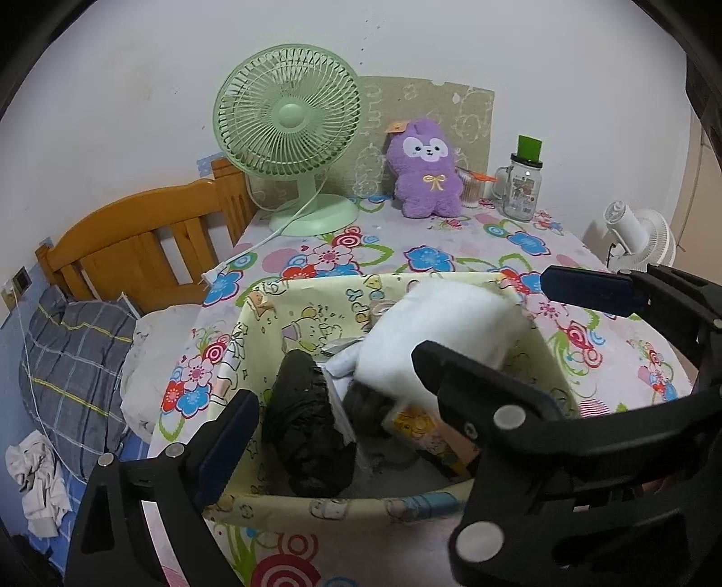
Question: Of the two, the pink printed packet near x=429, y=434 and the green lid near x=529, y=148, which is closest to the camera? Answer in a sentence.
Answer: Between the pink printed packet near x=429, y=434 and the green lid near x=529, y=148, the one closer to the camera is the pink printed packet.

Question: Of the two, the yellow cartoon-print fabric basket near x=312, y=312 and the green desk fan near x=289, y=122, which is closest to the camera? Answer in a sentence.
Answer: Between the yellow cartoon-print fabric basket near x=312, y=312 and the green desk fan near x=289, y=122, the one closer to the camera is the yellow cartoon-print fabric basket.

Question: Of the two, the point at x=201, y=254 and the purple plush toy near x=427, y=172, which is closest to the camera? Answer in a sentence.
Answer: Between the point at x=201, y=254 and the purple plush toy near x=427, y=172, the one closer to the camera is the purple plush toy near x=427, y=172.

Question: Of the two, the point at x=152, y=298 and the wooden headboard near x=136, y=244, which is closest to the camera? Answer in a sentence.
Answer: Between the point at x=152, y=298 and the wooden headboard near x=136, y=244, the one closer to the camera is the wooden headboard near x=136, y=244.

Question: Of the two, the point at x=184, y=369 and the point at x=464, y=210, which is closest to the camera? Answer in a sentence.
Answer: Between the point at x=184, y=369 and the point at x=464, y=210, the one closer to the camera is the point at x=184, y=369.

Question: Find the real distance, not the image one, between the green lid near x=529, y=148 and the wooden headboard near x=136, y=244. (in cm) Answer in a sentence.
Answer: The 3D distance between the green lid near x=529, y=148 and the wooden headboard near x=136, y=244 comes to 97.8 centimetres.

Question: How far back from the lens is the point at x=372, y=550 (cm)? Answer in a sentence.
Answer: The point at x=372, y=550 lies at roughly 14.1 centimetres from the camera.

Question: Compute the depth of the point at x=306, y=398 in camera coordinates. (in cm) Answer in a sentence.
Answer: From the lens, the point at x=306, y=398 is about 15.6 centimetres away.

